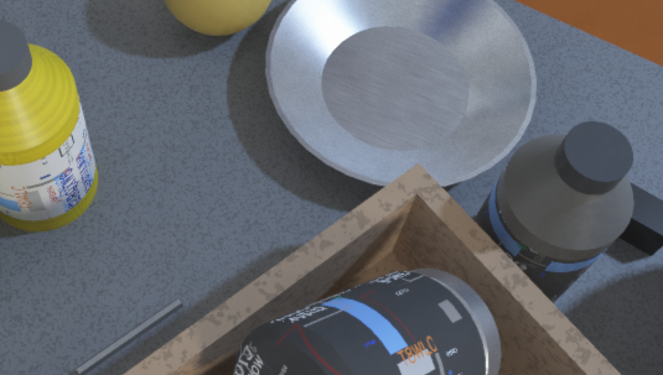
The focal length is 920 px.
For pixel (539, 269) versus the plate at (400, 73), the deeper object is the plate at (400, 73).
The bottle at (21, 128) is at a depth of 41 cm.
Looking through the camera, the jar at (364, 374) is about 35 cm away.
The real-world distance between the jar at (364, 374) and the bottle at (21, 128) is approximately 19 cm.
In this image, the depth of pixel (124, 222) is roughly 50 cm.
The distance separating pixel (438, 208) and pixel (124, 222) is roughly 18 cm.
